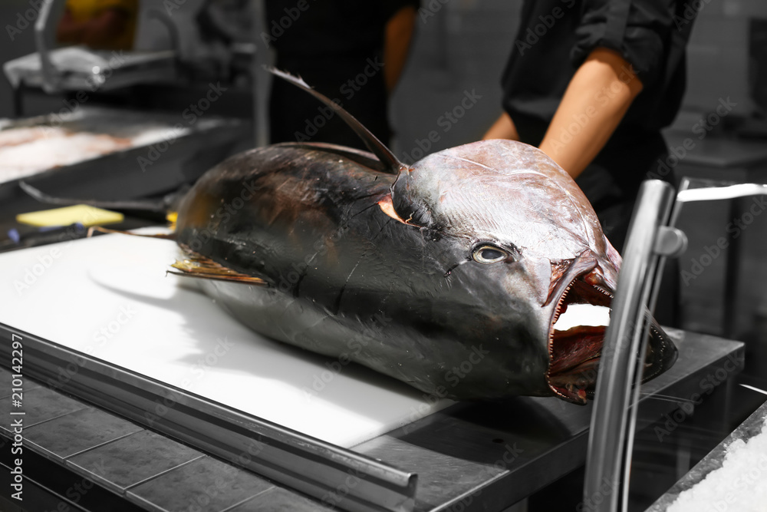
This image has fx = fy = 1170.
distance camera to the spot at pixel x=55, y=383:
2.25 meters
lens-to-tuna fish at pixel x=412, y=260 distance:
2.02 meters
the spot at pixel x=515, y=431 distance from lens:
2.04 meters
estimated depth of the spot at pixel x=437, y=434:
2.03 meters
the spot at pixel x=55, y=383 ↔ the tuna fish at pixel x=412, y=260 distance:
0.75 meters
